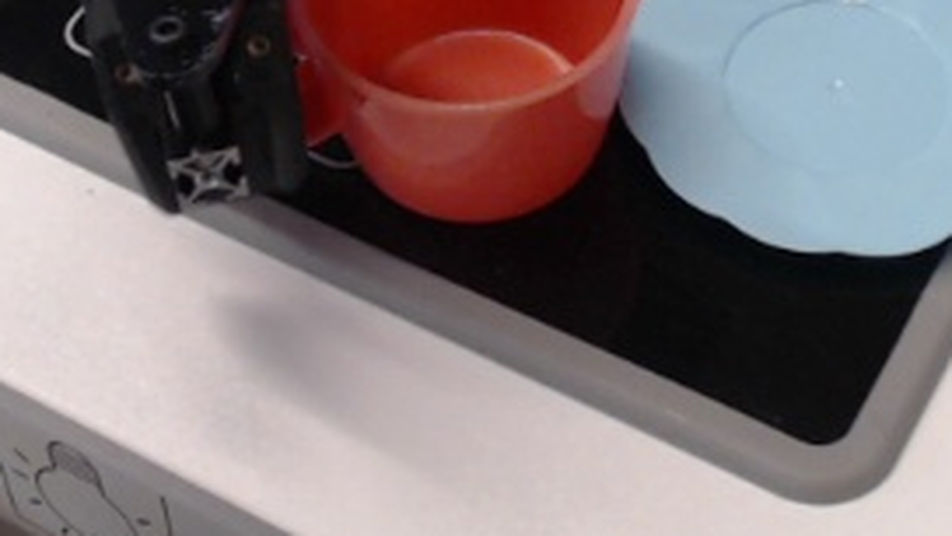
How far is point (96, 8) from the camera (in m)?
0.321
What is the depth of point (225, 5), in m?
0.296
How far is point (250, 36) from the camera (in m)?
0.318
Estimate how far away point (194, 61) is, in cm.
28.9
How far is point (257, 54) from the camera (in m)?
0.320
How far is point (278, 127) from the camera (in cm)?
34.5
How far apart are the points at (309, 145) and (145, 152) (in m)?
0.027
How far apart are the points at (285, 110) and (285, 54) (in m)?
0.012
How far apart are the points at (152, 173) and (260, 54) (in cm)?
3.3
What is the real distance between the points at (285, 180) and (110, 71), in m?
0.047
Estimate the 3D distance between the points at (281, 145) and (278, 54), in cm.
3.1
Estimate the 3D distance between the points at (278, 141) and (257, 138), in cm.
0.4
